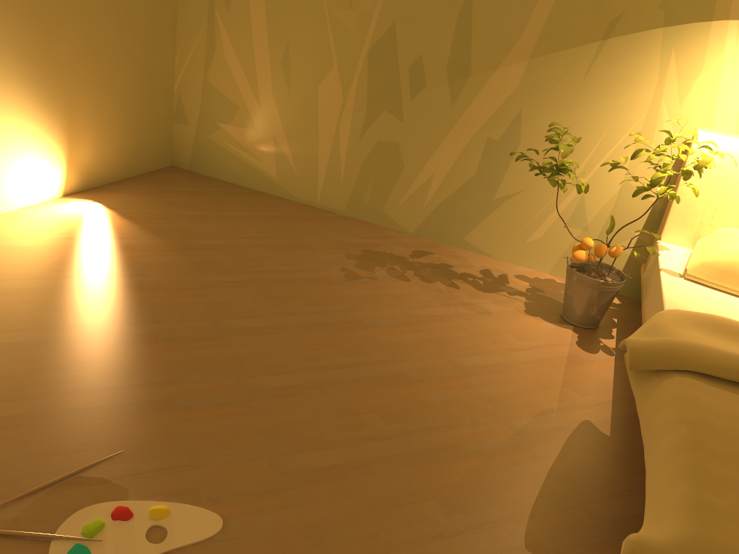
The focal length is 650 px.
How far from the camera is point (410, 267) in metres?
3.21

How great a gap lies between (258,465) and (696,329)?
139 centimetres

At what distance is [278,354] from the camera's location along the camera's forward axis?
229 cm

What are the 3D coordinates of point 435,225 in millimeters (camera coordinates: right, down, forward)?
(363, -285, 3579)

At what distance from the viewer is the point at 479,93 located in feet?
10.7

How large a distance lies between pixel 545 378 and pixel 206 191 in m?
2.24

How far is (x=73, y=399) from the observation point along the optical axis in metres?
1.89

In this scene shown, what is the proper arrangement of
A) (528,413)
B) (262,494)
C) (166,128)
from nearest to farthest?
1. (262,494)
2. (528,413)
3. (166,128)

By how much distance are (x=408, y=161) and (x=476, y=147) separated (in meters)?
0.38

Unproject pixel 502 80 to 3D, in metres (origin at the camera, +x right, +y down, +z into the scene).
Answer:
(0.66, -0.97, 3.20)

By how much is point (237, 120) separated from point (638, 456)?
2.81m

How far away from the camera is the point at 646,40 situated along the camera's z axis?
292 centimetres

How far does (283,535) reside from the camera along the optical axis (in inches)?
61.4

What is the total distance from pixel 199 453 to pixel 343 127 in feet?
7.41

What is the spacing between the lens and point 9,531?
143 centimetres

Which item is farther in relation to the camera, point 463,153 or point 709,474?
point 463,153

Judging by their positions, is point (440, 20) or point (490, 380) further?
point (440, 20)

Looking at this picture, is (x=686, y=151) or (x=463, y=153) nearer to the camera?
(x=686, y=151)

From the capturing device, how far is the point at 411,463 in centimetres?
187

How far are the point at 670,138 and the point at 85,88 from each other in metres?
2.75

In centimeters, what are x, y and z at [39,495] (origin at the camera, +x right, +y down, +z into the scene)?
(-79, 52, 155)

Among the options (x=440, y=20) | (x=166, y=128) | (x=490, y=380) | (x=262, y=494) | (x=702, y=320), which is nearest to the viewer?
(x=262, y=494)

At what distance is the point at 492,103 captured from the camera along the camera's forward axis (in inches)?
128
